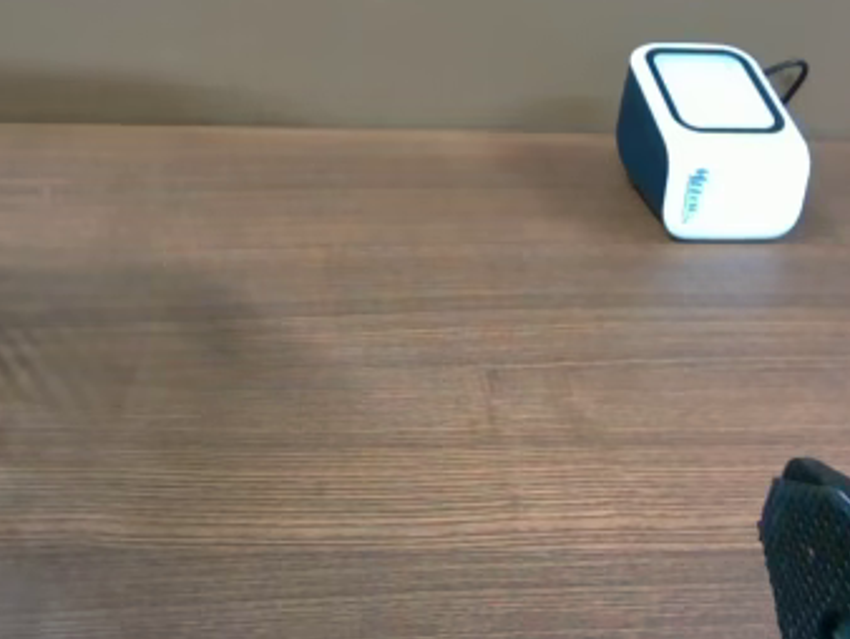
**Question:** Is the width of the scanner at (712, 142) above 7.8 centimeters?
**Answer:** Yes.

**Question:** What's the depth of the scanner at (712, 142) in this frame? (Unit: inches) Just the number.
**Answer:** 18.8

